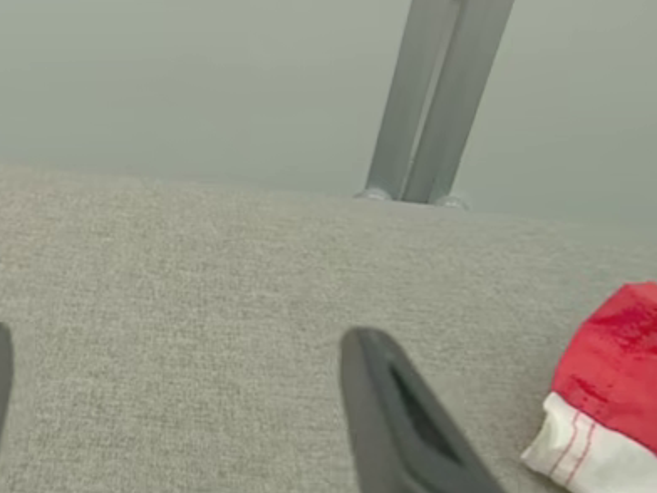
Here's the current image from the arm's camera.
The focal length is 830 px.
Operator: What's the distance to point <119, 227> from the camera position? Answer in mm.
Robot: 354 millimetres.
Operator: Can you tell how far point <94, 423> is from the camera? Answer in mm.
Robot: 241 millimetres.
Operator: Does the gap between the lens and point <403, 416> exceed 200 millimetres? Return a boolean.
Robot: False
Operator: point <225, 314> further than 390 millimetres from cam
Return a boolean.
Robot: False
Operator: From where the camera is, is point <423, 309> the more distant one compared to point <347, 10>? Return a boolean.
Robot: False
